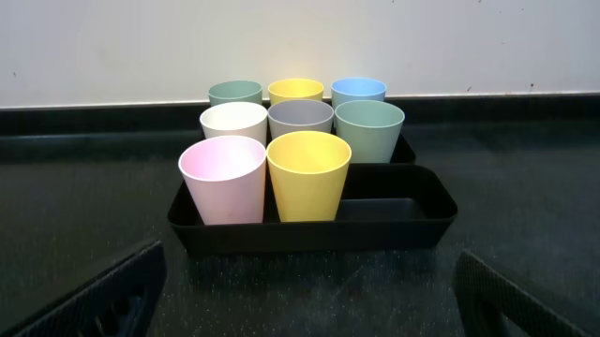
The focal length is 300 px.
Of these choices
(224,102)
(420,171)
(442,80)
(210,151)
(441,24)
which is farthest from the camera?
(442,80)

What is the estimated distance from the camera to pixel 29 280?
0.275 meters

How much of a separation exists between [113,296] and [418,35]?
48.4 centimetres

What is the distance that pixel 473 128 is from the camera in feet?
1.621

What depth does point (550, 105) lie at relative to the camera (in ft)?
1.597

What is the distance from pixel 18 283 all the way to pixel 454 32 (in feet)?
1.938

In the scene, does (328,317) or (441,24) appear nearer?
(328,317)

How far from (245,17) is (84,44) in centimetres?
24.3

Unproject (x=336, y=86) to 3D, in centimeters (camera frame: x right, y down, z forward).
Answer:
(5.9, -11.4, 41.8)

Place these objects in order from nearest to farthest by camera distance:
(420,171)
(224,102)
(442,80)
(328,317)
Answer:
1. (328,317)
2. (420,171)
3. (224,102)
4. (442,80)

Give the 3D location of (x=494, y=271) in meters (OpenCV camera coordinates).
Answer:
(0.054, 0.028, 0.081)

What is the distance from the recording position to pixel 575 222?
1.034ft

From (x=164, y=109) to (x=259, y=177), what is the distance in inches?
11.88

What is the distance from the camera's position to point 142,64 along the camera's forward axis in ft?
1.503

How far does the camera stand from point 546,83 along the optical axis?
0.480 m

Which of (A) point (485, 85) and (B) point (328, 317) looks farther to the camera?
(A) point (485, 85)

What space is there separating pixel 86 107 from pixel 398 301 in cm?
52.9

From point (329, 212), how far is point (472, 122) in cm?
35.9

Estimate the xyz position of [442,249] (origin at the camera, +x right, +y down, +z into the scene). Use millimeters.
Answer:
(145, 77, 292)

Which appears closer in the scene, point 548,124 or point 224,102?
point 224,102

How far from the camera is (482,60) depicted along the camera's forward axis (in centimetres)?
45.8

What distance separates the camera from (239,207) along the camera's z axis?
10.49 inches

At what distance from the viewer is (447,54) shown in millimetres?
452
